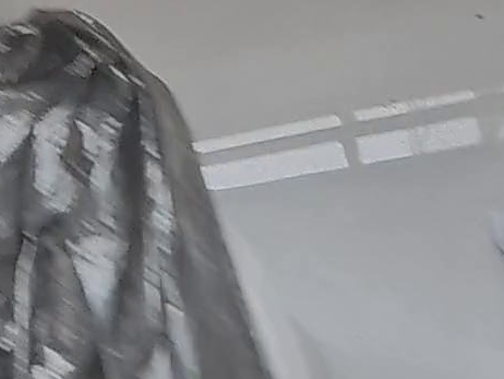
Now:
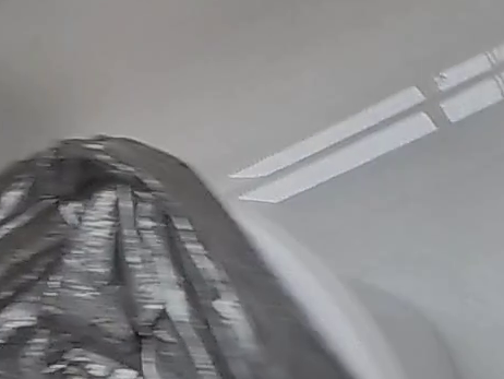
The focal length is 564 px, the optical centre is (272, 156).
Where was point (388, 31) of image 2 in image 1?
[349, 42]
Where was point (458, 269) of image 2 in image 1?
[362, 302]
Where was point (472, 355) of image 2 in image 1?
out of view
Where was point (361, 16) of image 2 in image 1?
[324, 21]
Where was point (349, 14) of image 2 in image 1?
[313, 15]
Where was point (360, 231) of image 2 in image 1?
[268, 238]
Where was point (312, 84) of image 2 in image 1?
[255, 75]
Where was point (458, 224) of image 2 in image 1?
[373, 255]
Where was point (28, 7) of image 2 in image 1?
out of view
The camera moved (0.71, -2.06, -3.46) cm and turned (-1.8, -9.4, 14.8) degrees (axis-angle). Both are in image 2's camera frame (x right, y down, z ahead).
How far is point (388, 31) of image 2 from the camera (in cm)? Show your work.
In image 1: (349, 42)
Lens distortion: small
Corrected for the turn = (349, 42) rotated by (1.8, 9.4, -14.8) degrees = (410, -9)
Shift in y = -9 − 31 = -40 px
Pixels from centre = -9 − 156 = -165 px
Depth = (focal length × move down − pixels from centre × move ahead) / shift = (564 × (-2.06) − (-165) × (-3.46)) / (-40) = (-1161.84 − 570.9) / (-40) = -1732.74 / (-40) = 43.3 cm
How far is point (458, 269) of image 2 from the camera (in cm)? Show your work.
In image 1: (362, 302)
Lens distortion: too large to triangulate
Depth by eye ≈ 37.8 cm
